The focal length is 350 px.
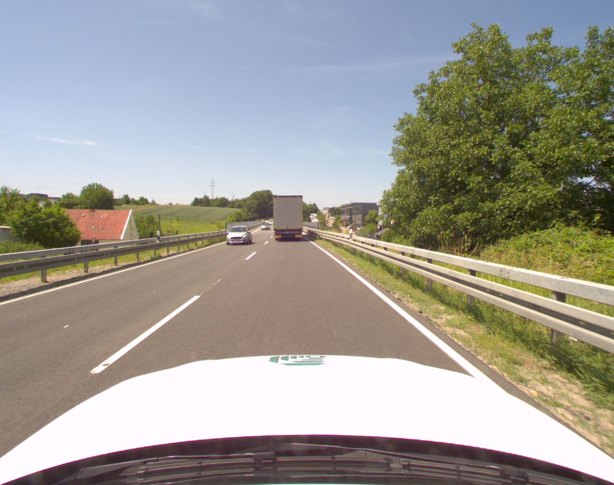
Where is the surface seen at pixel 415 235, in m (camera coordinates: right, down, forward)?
(6.67, -0.46, 21.97)

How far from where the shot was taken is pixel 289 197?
29.3 metres

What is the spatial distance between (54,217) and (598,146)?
41.5m

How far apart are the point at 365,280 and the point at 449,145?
990 cm

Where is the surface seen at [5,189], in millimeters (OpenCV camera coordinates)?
(-34695, -5956, 38253)

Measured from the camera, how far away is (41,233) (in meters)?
32.5

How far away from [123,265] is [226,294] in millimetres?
7868

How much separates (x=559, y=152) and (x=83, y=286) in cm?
1698

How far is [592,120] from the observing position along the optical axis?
47.6 ft

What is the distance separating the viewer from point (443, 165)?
1896 centimetres

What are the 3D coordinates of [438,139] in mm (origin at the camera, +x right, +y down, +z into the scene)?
(6095, -4779, 16294)

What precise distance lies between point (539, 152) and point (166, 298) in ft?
53.3

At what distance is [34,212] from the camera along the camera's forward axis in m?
32.7

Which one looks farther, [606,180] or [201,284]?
[606,180]

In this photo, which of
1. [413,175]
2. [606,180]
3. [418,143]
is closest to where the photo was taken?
[606,180]

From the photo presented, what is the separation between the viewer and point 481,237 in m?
16.7

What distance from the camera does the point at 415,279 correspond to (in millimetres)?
8933

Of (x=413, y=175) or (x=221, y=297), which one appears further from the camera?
(x=413, y=175)

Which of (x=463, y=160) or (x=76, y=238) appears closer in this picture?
(x=463, y=160)

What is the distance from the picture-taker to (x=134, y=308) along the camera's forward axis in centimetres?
641

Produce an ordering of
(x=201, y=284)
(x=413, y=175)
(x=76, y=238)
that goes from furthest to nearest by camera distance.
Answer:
(x=76, y=238), (x=413, y=175), (x=201, y=284)

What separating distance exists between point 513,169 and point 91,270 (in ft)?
58.4

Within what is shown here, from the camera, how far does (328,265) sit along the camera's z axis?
12.9 metres
